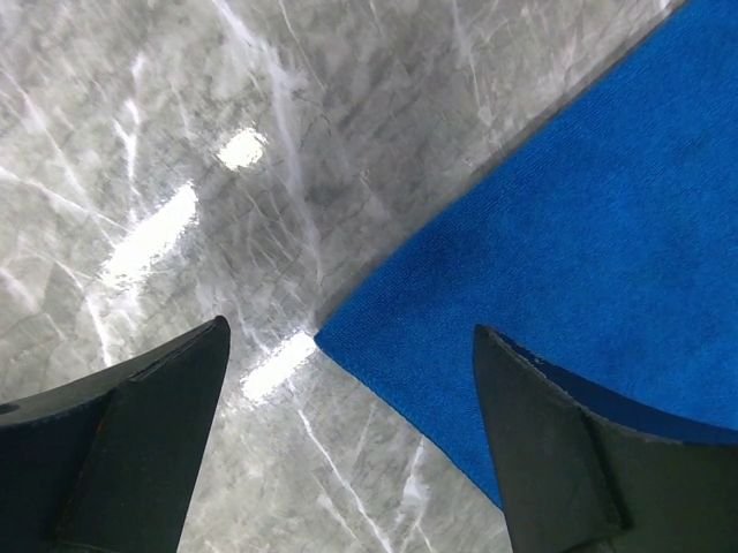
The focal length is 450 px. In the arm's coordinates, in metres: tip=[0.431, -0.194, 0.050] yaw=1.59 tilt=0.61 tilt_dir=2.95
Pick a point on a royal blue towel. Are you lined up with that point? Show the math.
Royal blue towel: at (593, 248)
Going straight down, the gripper lands at: (341, 298)
Gap right in the image ≈ 0.106 m
Gap up in the image ≈ 0.019 m
Image right, in the arm's axes = (cos(yaw), sin(yaw)) = (cos(1.59), sin(1.59)) = (-0.019, 1.000)
Image up, in the arm's axes = (-sin(yaw), cos(yaw)) = (-1.000, -0.019)
Move = gap right · image right + gap up · image up = 0.106 · (-0.019, 1.000) + 0.019 · (-1.000, -0.019) = (-0.021, 0.106) m
Target = tip + move = (0.431, -0.194) + (-0.021, 0.106) = (0.410, -0.088) m
Distance to move = √((-0.021)² + 0.106²) = 0.108 m
Lined up (within 0.02 m)? 0.108 ≥ 0.02, so no
